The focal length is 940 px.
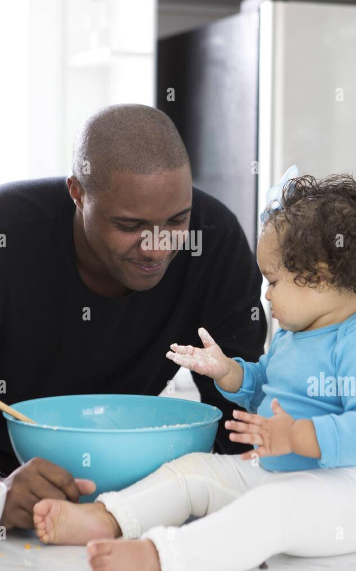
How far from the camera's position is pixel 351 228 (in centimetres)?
114

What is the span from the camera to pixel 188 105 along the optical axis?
9.38 ft

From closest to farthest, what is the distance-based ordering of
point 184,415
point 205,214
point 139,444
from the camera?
point 139,444 < point 184,415 < point 205,214

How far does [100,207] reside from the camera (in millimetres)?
1309

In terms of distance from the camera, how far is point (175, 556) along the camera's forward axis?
2.93 feet

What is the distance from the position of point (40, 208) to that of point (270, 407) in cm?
53

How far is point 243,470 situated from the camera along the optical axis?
111cm

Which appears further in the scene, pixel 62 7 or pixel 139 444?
pixel 62 7

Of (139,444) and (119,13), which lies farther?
(119,13)

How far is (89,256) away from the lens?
1.42m

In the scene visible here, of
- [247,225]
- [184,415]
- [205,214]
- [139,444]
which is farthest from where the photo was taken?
[247,225]

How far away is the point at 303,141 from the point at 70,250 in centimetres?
123

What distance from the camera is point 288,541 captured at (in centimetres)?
96

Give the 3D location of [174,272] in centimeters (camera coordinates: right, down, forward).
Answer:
(-1, -2, 150)

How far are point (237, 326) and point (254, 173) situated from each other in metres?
1.11

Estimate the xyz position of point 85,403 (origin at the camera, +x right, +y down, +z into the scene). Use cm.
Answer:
(-12, 16, 127)

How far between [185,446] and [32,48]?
1954 millimetres

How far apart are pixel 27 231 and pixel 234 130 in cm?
129

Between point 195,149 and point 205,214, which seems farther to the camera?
point 195,149

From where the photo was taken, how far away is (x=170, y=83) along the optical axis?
2961 millimetres

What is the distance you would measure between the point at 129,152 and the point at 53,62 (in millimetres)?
1645

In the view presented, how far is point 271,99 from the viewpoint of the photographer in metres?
2.47

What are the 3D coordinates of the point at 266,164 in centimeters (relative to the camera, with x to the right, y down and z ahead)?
(23, -32, 249)
